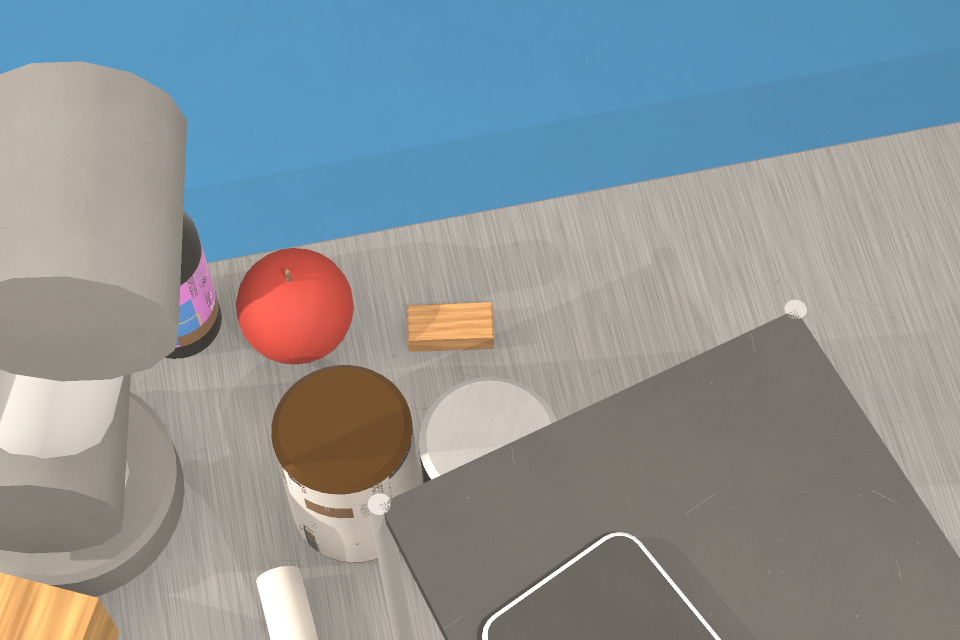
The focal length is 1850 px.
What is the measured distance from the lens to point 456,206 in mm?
2027

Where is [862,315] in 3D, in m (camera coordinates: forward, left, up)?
(1.114, -0.230, 0.003)

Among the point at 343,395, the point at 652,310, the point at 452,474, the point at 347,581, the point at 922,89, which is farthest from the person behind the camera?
the point at 922,89

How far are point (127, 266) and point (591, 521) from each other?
0.213 metres

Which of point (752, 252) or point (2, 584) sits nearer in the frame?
point (2, 584)

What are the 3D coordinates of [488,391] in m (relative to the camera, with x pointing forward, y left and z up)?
(0.974, -0.004, -0.038)

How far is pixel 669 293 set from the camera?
1.124 m

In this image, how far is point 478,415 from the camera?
0.968 meters

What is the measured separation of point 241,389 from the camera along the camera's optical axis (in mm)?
1099

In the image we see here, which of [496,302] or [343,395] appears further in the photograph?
[496,302]

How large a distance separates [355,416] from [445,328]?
143 mm

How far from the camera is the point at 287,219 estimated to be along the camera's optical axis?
202.4 cm

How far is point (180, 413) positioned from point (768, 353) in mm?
446

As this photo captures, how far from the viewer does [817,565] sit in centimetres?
71.9

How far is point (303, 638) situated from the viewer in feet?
3.289

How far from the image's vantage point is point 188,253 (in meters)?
1.030

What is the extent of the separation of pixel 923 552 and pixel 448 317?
0.435 metres

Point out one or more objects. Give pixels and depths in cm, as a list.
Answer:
- can [343,455]: 95.9 cm
